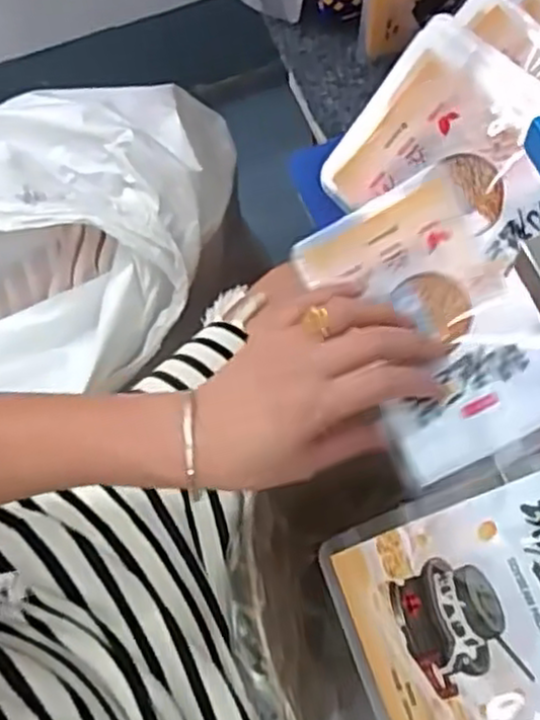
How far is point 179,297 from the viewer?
713 millimetres

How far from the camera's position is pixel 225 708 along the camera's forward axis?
48.4 centimetres

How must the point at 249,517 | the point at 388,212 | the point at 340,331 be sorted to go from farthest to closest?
the point at 249,517 > the point at 388,212 > the point at 340,331

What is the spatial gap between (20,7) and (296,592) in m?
0.93

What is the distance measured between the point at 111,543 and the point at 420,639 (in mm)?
223

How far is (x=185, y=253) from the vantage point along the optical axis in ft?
2.41

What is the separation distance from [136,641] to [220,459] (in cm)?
15.6

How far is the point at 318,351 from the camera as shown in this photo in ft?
1.25

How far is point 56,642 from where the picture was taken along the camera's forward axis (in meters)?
0.43

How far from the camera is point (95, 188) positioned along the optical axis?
710 millimetres

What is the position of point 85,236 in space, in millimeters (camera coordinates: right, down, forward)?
(-193, -132, 773)

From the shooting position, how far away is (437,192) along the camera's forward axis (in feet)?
1.36

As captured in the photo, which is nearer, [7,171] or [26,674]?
[26,674]

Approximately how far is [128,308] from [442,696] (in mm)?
486

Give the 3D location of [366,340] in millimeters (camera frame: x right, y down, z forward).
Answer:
(51, -11, 379)

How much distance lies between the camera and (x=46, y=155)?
2.282 ft

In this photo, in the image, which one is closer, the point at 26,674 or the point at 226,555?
the point at 26,674

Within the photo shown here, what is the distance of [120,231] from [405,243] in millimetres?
331

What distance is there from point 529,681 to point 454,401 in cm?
13.6

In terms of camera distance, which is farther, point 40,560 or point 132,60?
point 132,60

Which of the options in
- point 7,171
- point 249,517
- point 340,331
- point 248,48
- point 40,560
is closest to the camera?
point 340,331

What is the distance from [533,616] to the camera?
1.073 ft

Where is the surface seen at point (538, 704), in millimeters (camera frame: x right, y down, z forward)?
(115, 145, 320)
